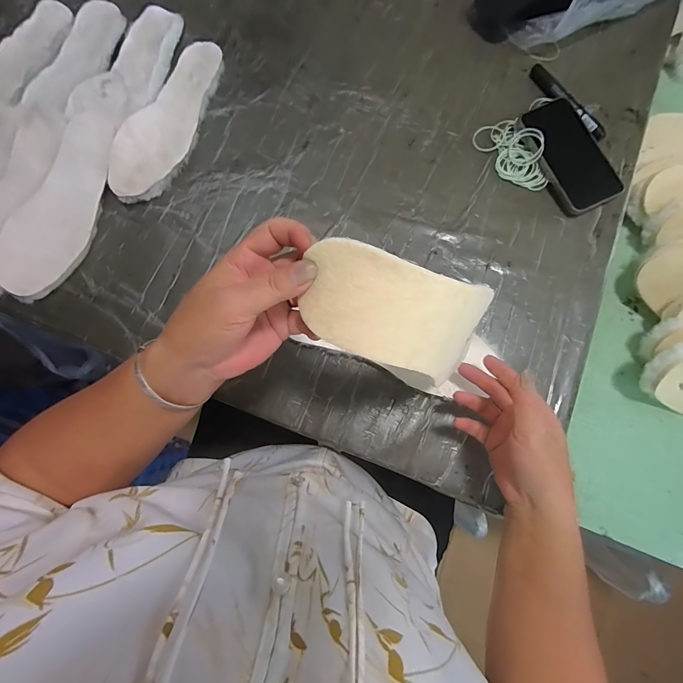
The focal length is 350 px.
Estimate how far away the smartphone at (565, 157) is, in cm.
46.5
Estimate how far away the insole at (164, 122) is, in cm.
50.1
